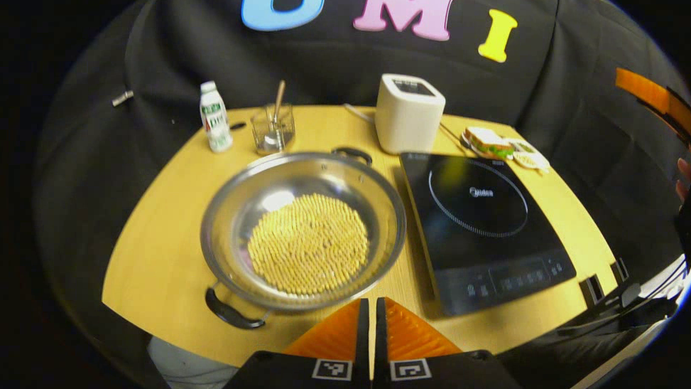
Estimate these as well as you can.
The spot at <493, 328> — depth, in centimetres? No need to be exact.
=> 21
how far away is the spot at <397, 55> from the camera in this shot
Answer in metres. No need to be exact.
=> 0.69
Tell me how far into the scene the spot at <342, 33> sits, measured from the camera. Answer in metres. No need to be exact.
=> 0.62
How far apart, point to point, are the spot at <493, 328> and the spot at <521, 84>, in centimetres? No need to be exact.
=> 116
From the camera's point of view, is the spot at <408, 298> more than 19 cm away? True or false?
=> True
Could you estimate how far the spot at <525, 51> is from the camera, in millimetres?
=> 580
